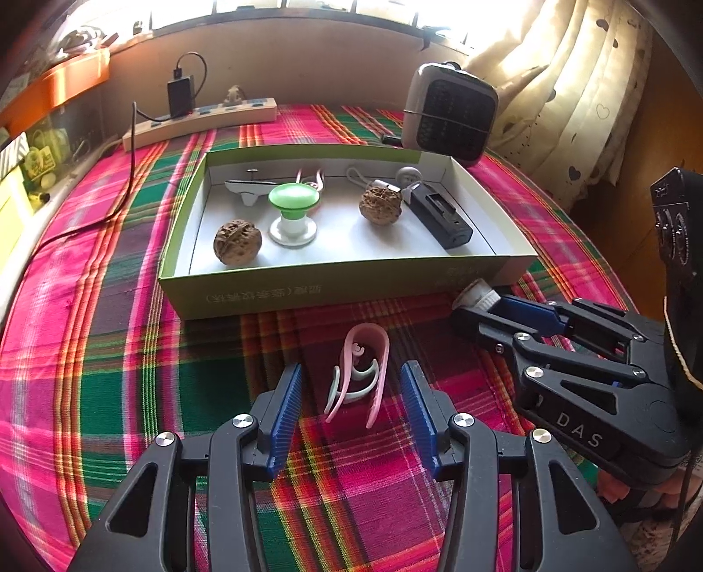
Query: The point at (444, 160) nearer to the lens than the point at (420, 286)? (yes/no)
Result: No.
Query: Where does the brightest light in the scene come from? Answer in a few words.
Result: The window at the back
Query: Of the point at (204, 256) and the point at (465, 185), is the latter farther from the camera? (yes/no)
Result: Yes.
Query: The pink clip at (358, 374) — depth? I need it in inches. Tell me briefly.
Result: 4.6 in or so.
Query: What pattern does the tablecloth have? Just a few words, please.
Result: Multicoloured plaid
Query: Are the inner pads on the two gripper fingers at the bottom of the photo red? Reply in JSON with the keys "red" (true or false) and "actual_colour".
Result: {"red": false, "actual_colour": "blue"}
